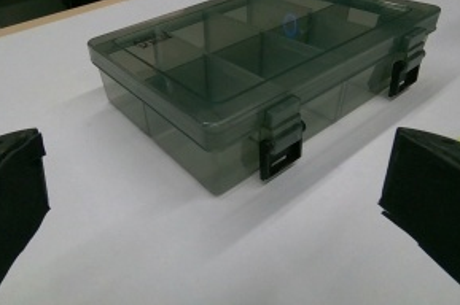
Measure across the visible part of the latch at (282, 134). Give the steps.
Real size: about 4.0 cm
Endpoints: (276, 174), (288, 97)
Size in the image = sqrt((288 - 276)^2 + (174 - 97)^2) = 78 px
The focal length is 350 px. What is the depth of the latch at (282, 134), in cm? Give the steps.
Distance from the camera = focal length * real size / size in the image = 350 * 4.0 / 78 = 17.9 cm
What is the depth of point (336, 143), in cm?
20.0
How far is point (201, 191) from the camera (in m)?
0.180
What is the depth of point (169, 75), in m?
0.200
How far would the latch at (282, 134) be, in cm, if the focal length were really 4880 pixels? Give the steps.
Distance from the camera = focal length * real size / size in the image = 4880 * 4.0 / 78 = 250.3 cm
